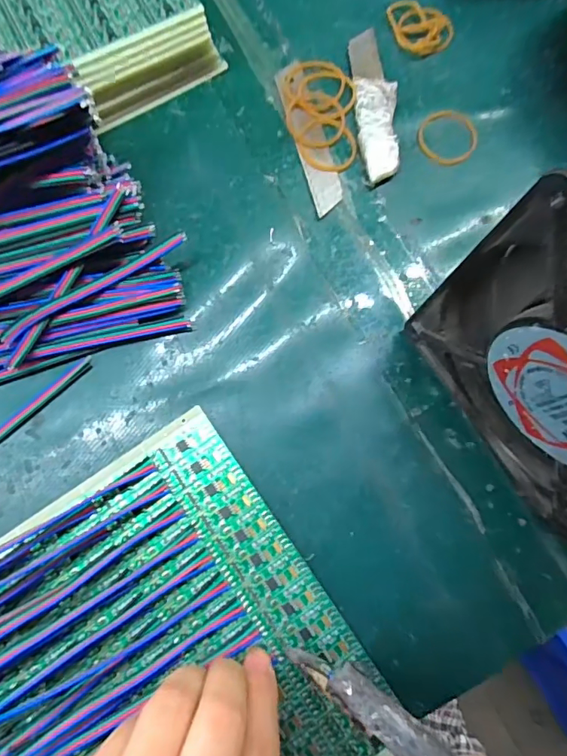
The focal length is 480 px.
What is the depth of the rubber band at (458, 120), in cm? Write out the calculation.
Endpoints: (416, 138), (477, 138)
Physical span ≈ 3.4 cm
Span in pixels = 477 − 416 = 61 px
Distance = focal length × physical span / span in pixels = 480 × 3.4 / 61 = 26.8 cm
